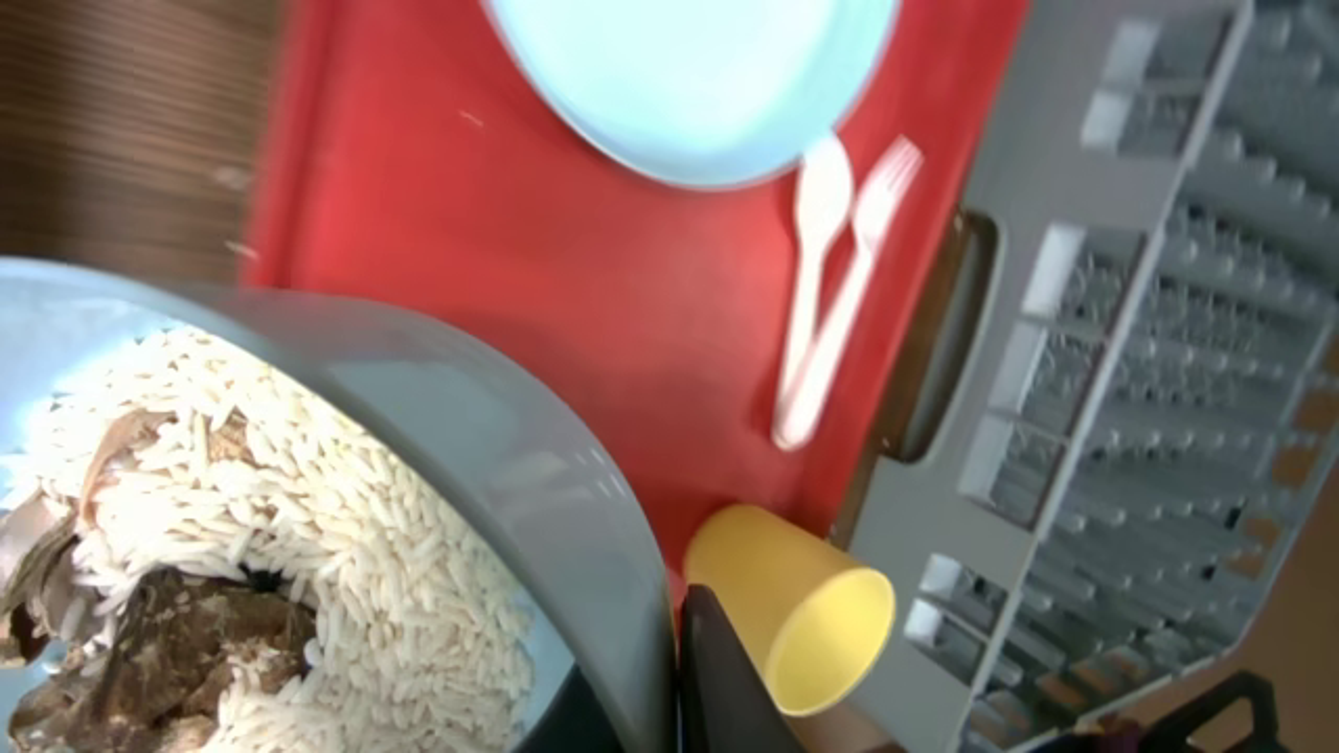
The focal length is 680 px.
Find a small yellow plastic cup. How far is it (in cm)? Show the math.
Position in the image: (806, 645)
Opposite edges: (735, 507), (859, 681)
Size in the image = √((859 - 735)² + (681 - 507)²) = 214 px
Real size ≈ 10.1 cm
Distance from the camera = focal length × real size / size in the image = 680 × 10.1 / 214 = 32.1 cm
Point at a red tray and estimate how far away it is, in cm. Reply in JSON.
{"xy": [444, 208], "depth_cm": 23.7}
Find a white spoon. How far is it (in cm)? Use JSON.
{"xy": [825, 189], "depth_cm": 31.4}
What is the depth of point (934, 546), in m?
0.386
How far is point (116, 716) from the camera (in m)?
0.097
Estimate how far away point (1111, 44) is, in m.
0.321
